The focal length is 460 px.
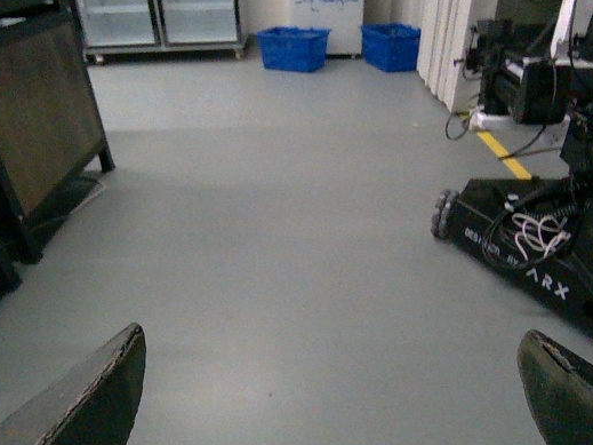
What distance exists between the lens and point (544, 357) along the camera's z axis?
8.9cm

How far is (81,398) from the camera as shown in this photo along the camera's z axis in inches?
2.86

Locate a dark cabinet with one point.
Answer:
(7, 109)

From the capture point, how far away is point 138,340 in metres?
0.094

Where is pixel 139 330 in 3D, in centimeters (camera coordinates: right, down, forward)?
(-3.4, 2.3, 9.8)

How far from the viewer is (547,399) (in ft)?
0.286

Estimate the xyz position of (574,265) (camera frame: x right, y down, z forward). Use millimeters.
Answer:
(537, 84, 874)

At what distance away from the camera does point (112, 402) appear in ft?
0.267

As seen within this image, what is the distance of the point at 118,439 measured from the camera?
8.4cm

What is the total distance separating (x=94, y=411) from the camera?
0.076 metres

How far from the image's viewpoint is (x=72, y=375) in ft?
0.256
